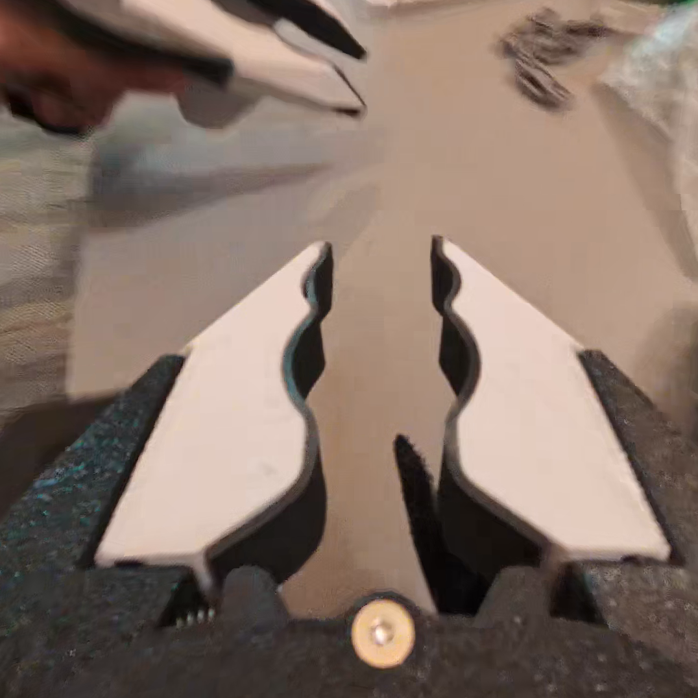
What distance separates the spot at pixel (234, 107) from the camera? 22.3 centimeters.
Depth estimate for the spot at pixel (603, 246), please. 22.6 centimeters.
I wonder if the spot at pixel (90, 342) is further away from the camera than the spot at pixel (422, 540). Yes.
